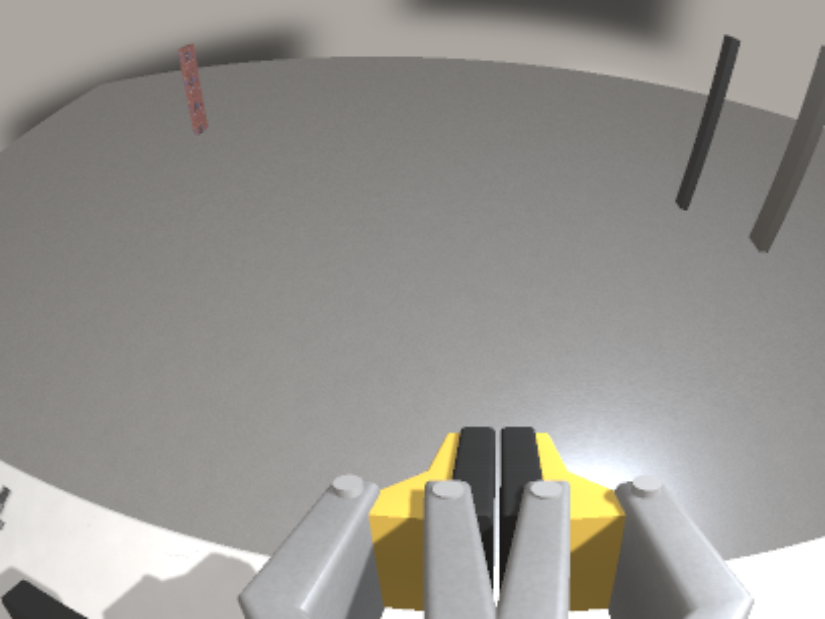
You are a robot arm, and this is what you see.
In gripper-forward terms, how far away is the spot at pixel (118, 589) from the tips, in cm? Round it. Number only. 5
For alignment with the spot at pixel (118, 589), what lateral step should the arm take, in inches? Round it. 8 to the left
